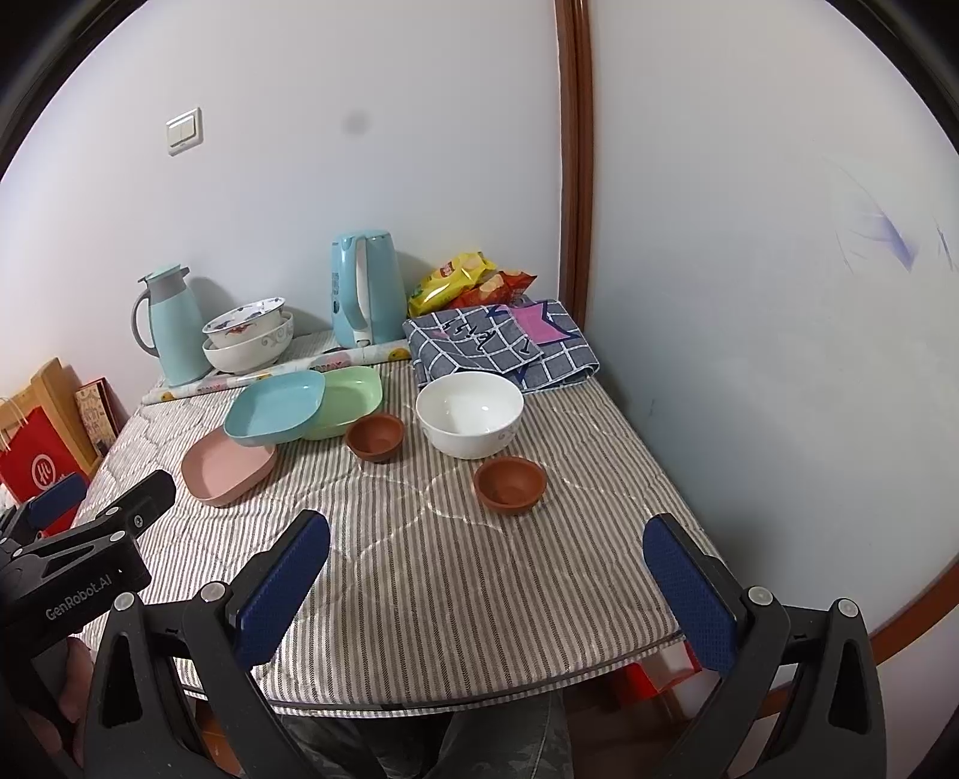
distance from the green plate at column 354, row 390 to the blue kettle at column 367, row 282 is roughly 18 cm
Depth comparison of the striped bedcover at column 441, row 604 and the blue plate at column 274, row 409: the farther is the blue plate.
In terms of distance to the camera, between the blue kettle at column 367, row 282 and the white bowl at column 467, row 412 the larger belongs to the blue kettle.
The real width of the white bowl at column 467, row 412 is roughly 12 cm.
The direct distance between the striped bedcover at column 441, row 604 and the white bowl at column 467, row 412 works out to 24 cm.
